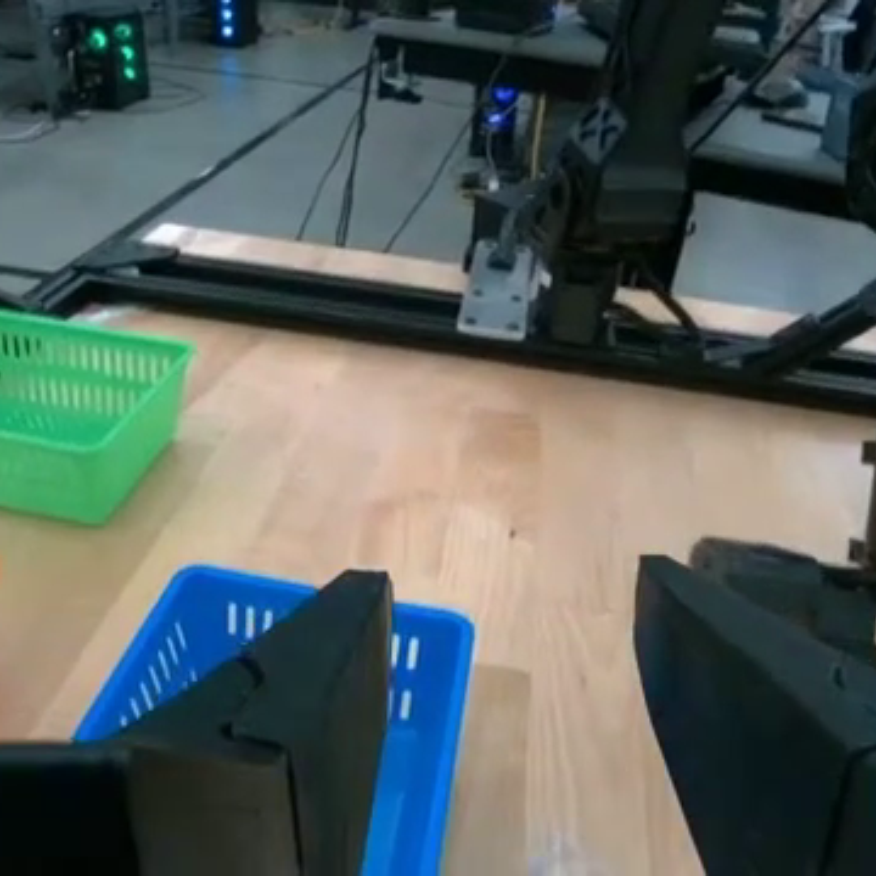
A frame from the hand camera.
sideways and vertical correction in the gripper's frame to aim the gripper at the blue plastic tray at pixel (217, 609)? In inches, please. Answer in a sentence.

Move the gripper 3.7 inches to the left and 4.1 inches down.

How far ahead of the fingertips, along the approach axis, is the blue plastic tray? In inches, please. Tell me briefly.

6.3 inches more.

